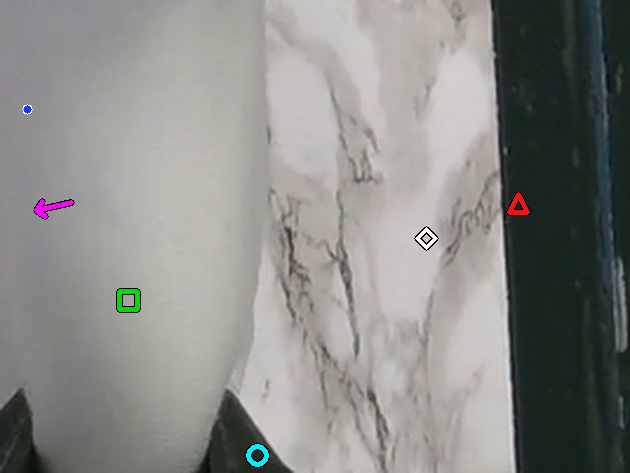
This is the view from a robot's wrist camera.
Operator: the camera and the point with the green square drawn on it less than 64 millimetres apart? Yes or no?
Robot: no
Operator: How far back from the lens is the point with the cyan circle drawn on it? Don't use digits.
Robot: one hundred ten millimetres
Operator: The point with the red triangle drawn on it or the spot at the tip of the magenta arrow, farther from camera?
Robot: the point with the red triangle drawn on it
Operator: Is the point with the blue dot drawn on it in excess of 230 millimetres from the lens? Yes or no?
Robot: no
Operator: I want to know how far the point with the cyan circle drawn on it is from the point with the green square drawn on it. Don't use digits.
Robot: twenty-six millimetres
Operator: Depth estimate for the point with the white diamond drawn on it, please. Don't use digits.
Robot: two hundred ninety-five millimetres
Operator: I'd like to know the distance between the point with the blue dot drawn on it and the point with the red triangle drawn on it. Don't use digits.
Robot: two hundred thirty-eight millimetres
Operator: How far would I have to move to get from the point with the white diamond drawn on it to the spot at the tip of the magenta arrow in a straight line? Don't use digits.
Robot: one hundred ninety-two millimetres
